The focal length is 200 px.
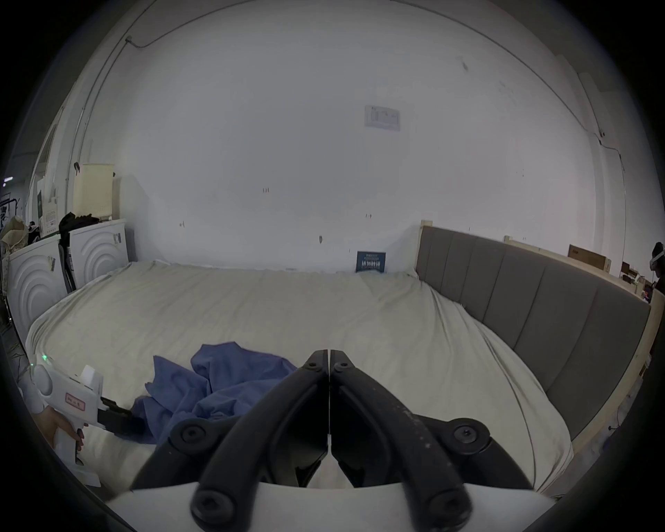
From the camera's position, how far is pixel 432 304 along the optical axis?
675mm

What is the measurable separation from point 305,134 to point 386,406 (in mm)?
1243

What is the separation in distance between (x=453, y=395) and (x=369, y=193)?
1048 millimetres

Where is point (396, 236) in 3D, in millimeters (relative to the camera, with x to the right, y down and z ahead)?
(388, -182, 1154)

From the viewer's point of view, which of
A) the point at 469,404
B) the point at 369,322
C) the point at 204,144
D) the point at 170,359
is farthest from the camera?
the point at 204,144

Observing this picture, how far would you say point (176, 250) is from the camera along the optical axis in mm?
1133

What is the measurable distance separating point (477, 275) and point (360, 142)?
0.936 metres

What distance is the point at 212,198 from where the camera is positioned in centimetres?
105.5

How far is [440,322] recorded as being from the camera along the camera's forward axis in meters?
0.557

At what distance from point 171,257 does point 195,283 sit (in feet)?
2.193

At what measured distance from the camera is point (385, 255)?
1.183m

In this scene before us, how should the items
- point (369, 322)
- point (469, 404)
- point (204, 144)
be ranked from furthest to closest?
point (204, 144), point (369, 322), point (469, 404)

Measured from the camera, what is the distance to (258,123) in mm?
939

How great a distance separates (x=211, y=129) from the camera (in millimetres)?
921

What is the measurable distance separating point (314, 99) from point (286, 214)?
75.4 centimetres

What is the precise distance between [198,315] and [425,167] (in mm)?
1375

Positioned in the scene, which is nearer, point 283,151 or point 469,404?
point 469,404

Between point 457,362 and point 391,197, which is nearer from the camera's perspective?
point 457,362

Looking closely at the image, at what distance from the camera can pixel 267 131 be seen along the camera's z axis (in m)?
0.958

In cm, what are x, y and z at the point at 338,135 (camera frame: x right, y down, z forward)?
(3.1, -76.2, 98.3)

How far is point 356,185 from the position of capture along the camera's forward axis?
1.069 m

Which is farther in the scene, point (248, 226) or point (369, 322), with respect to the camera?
point (248, 226)

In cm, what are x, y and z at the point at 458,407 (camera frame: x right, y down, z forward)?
(24.9, 28.0, 27.0)
